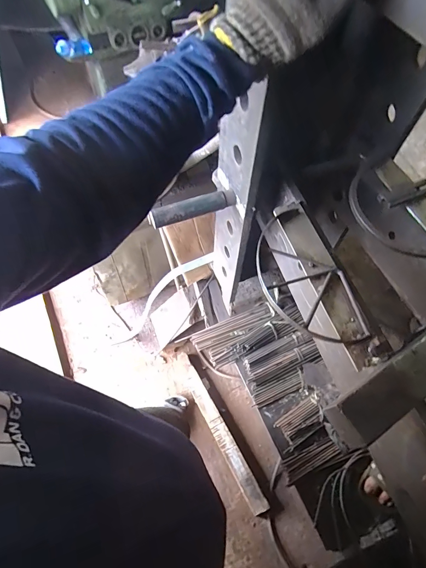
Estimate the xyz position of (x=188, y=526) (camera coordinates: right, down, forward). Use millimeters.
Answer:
(-36, 355, 473)

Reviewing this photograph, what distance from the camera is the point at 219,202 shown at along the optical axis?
0.585m

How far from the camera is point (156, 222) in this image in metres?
0.568

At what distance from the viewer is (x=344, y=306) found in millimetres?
450

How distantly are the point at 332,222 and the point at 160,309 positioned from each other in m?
0.771

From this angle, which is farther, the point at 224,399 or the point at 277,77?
the point at 224,399

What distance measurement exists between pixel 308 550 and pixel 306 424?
542 mm

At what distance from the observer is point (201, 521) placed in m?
0.476

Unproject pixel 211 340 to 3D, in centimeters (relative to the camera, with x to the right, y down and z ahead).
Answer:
(-0.4, 17.1, 98.6)

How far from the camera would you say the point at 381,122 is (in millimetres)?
605

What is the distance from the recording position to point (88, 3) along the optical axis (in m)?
1.401

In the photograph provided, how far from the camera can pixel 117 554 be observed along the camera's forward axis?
1.488ft

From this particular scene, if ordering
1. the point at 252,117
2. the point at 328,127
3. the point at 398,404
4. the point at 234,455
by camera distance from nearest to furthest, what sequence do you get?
the point at 398,404, the point at 252,117, the point at 328,127, the point at 234,455

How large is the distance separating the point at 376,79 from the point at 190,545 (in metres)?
0.774

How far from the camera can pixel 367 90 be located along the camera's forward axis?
0.539 metres

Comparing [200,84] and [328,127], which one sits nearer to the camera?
[200,84]

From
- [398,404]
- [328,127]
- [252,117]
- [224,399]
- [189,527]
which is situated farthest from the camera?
[224,399]

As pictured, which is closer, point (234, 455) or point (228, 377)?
point (234, 455)

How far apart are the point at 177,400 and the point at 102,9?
1788mm

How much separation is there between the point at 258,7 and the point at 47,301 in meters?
1.462

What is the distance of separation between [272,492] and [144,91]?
1.303 m

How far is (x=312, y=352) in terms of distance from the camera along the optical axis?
0.993 m

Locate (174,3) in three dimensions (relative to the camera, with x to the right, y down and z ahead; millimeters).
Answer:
(-202, -1471, 1688)
